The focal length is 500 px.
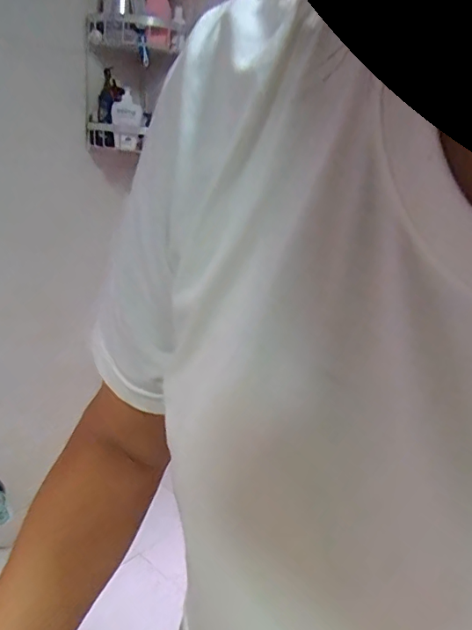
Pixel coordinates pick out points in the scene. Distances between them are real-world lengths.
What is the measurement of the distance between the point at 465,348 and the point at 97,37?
66.15 inches

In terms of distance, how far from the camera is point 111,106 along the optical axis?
1.577 metres

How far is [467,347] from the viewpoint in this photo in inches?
6.42

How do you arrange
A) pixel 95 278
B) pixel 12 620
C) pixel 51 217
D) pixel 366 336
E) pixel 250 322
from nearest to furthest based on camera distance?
pixel 366 336 → pixel 250 322 → pixel 12 620 → pixel 51 217 → pixel 95 278

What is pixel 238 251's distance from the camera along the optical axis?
0.222 m

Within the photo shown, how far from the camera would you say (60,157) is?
5.022 ft

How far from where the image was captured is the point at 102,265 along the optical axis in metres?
1.775

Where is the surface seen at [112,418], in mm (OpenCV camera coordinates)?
(-99, 83, 394)

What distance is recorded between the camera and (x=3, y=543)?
4.872ft

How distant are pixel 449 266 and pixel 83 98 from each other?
1.771 metres

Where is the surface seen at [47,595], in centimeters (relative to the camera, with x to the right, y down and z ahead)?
(-12.2, 18.1, 30.8)

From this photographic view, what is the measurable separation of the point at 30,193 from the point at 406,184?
145.9 centimetres

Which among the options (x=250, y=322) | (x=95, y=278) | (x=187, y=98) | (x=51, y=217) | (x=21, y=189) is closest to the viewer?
(x=250, y=322)

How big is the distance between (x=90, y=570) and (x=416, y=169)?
0.323 meters

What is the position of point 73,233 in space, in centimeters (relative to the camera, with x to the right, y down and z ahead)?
(-54.9, -27.3, 168.4)

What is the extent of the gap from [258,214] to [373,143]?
0.052 meters

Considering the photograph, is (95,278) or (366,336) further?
(95,278)

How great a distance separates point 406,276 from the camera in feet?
0.582

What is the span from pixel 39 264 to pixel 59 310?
17.2cm

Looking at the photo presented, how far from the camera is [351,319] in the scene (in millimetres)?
187

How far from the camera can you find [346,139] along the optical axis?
0.633 ft

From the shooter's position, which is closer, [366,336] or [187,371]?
[366,336]

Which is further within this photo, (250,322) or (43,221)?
(43,221)
